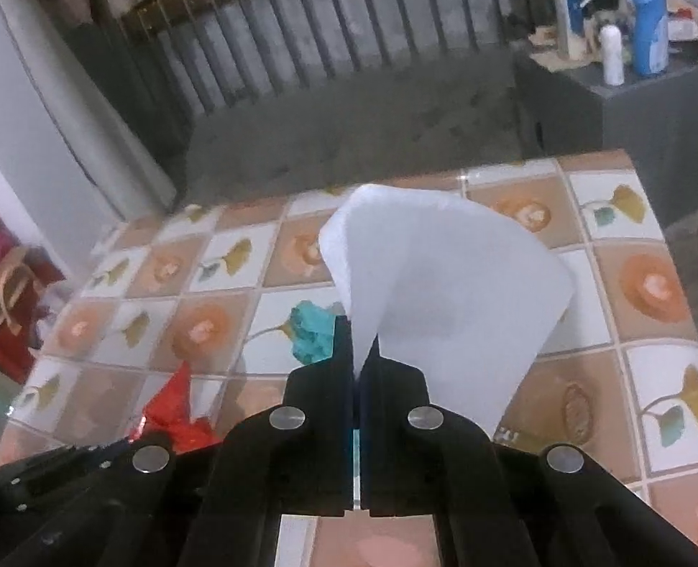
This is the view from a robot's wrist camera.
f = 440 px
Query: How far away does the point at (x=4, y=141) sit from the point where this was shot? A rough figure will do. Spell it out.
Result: Ninety-one centimetres
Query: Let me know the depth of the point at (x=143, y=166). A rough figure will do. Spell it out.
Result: One hundred forty-four centimetres
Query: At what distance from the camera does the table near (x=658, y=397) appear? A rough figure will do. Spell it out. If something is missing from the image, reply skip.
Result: Twenty-two centimetres
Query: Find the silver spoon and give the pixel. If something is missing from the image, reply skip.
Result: skip
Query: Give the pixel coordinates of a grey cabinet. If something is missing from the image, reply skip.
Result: (x=658, y=110)
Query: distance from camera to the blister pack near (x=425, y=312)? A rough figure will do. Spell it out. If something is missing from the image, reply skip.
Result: skip
